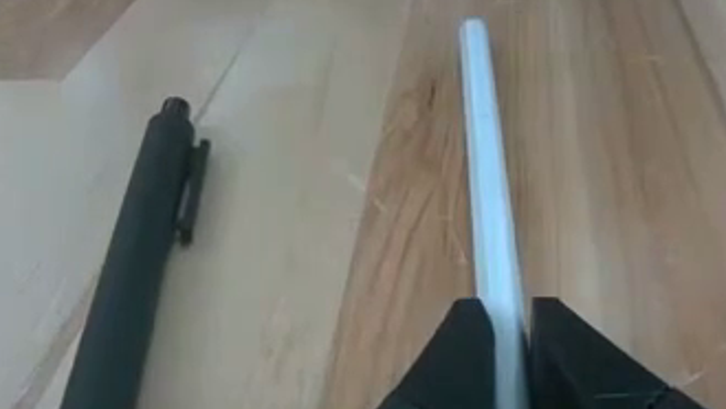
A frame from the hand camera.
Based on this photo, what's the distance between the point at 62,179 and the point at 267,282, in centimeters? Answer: Approximately 4.9cm
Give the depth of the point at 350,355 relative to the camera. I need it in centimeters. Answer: Approximately 10.1cm
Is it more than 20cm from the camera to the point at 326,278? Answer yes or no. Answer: No
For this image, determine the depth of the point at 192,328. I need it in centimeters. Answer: Approximately 10.7cm
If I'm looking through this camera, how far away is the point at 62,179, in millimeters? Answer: Approximately 136mm
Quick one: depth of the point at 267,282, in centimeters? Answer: Approximately 11.2cm
